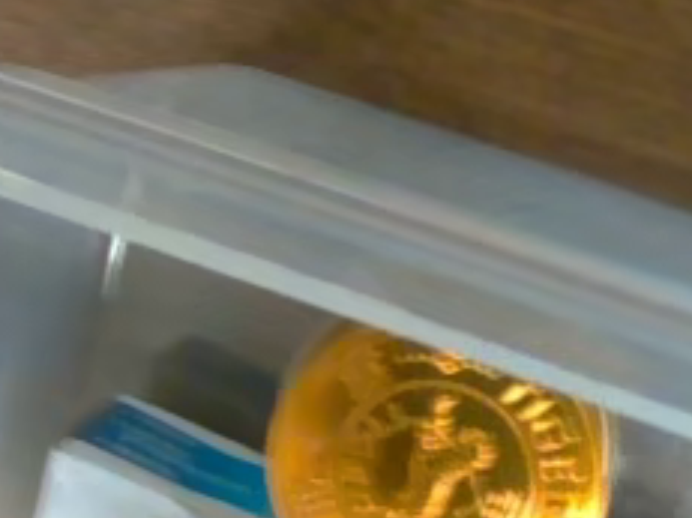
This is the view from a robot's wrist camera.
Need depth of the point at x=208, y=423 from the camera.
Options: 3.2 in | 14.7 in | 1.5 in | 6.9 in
6.9 in
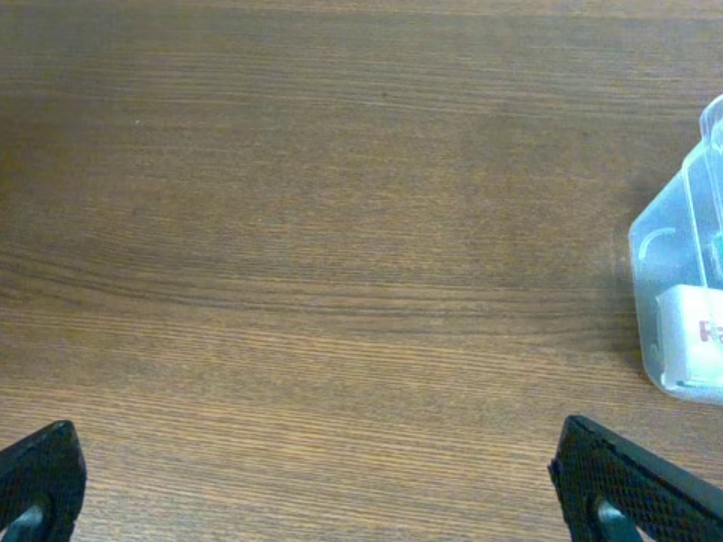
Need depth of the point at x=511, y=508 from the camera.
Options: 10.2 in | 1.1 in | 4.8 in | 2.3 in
10.2 in
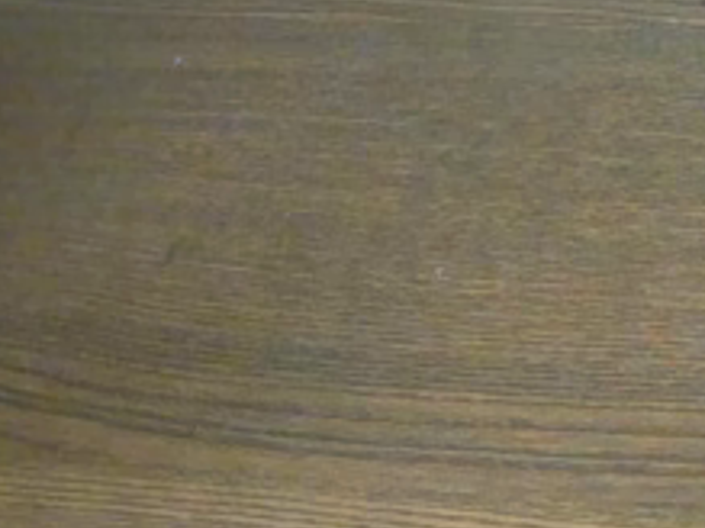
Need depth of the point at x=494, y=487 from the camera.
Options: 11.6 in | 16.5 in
11.6 in
